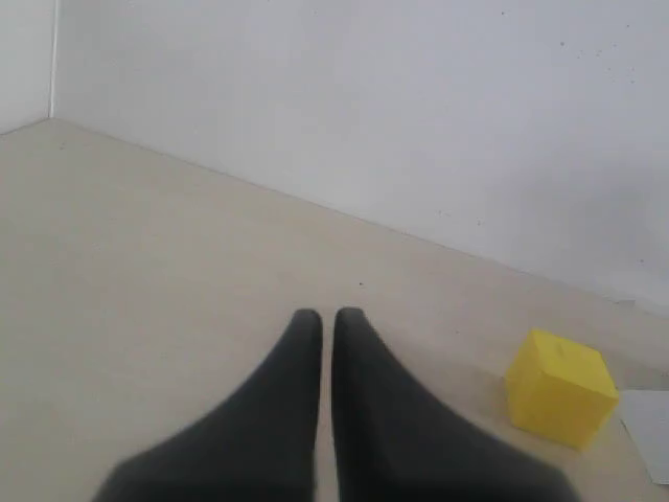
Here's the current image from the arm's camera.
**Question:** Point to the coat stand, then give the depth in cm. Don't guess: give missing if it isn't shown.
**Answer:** missing

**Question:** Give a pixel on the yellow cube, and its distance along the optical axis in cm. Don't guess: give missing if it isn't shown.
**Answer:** (559, 388), 40.0 cm

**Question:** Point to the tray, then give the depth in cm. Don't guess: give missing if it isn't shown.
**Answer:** missing

